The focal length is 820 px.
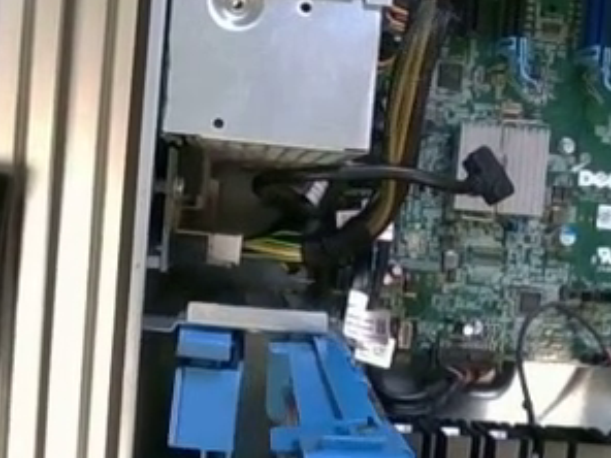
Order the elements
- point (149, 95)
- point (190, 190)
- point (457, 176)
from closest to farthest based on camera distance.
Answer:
1. point (149, 95)
2. point (190, 190)
3. point (457, 176)

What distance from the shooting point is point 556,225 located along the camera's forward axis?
0.409 metres

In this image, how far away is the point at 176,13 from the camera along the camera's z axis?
0.793 feet

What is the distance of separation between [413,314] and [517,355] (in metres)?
0.053

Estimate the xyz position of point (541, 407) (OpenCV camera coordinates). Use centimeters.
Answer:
(12.5, 9.5, 42.7)

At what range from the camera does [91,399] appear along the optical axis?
1.321 ft

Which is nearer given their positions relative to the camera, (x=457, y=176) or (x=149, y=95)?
(x=149, y=95)

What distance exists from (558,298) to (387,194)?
0.454ft

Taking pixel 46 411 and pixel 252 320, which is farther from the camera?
pixel 46 411

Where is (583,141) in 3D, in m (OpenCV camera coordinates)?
(0.137, -0.043, 0.409)

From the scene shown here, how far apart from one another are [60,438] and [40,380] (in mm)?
31

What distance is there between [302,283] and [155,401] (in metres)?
0.113

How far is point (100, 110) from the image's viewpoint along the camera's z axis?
15.94 inches

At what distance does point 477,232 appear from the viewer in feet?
1.329

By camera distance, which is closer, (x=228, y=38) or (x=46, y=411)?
(x=228, y=38)

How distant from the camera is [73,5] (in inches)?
15.89

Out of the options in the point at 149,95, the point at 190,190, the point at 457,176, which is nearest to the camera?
the point at 149,95

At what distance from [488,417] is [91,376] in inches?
8.07

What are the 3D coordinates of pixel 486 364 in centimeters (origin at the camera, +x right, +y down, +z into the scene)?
(9.0, 6.8, 40.5)

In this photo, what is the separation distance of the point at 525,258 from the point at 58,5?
263 millimetres

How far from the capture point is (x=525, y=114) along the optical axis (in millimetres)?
405

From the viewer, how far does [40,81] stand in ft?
1.322

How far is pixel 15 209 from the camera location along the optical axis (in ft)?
1.316
